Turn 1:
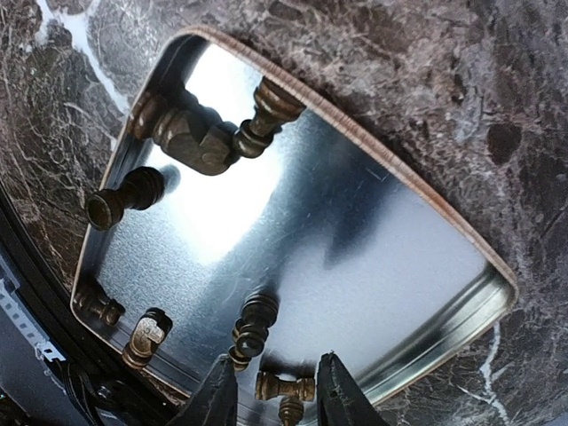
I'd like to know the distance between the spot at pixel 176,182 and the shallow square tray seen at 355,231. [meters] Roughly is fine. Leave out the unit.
0.07
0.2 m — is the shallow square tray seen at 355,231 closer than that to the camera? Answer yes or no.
Yes.
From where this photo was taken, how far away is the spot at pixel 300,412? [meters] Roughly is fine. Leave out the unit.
0.16
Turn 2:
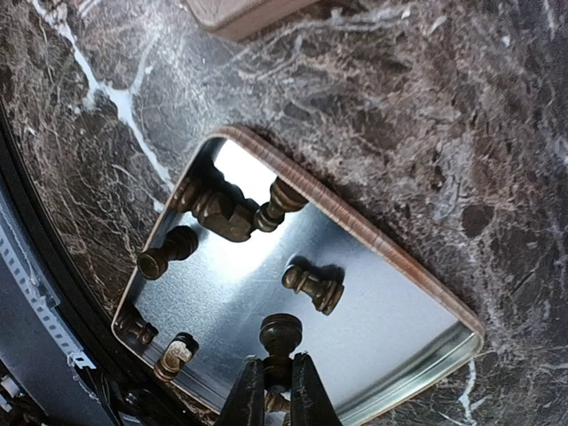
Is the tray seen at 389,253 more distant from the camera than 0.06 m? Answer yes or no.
Yes.
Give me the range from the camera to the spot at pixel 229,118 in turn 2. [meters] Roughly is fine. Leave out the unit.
0.13
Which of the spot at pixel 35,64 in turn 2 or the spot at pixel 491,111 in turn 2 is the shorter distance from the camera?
spot at pixel 491,111 in turn 2
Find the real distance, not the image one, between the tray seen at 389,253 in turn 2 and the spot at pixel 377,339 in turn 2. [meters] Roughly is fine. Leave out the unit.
0.06
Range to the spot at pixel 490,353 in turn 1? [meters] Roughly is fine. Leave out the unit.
0.13
